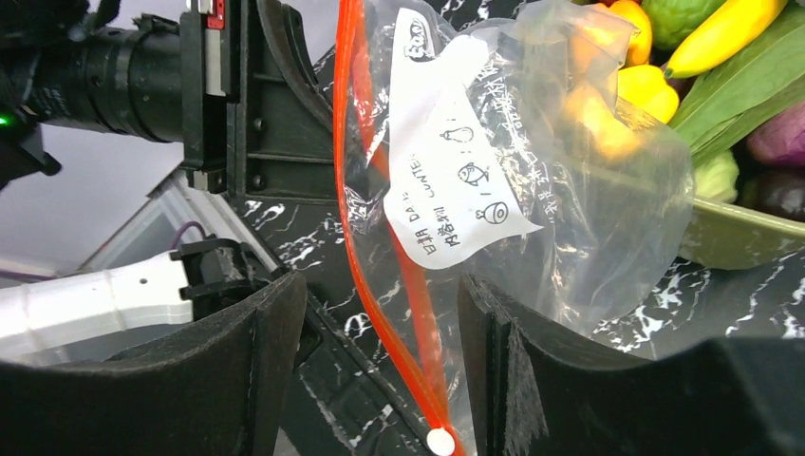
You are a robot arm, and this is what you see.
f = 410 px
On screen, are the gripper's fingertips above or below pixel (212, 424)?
The gripper's fingertips appear above pixel (212, 424) in the 2D image.

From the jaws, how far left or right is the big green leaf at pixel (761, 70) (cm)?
The TCP must translate sideways to align with the big green leaf at pixel (761, 70), by 27.5 centimeters to the right.

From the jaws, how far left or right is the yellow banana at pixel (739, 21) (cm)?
The TCP must translate sideways to align with the yellow banana at pixel (739, 21), by 26.6 centimeters to the right.

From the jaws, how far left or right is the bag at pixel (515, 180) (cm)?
The TCP must translate sideways to align with the bag at pixel (515, 180), by 6.1 centimeters to the right.

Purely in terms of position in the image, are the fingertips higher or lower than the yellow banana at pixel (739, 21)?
In the image, the fingertips appear lower than the yellow banana at pixel (739, 21).

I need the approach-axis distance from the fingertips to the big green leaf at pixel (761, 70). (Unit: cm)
Projected onto the approach axis, the distance from the fingertips to the big green leaf at pixel (761, 70) comes to 19.5 centimeters.

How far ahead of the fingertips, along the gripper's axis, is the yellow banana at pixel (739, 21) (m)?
Along where the gripper points, the separation between its tips and the yellow banana at pixel (739, 21) is 0.232 meters.

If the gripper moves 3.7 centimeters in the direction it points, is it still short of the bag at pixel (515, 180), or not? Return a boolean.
true

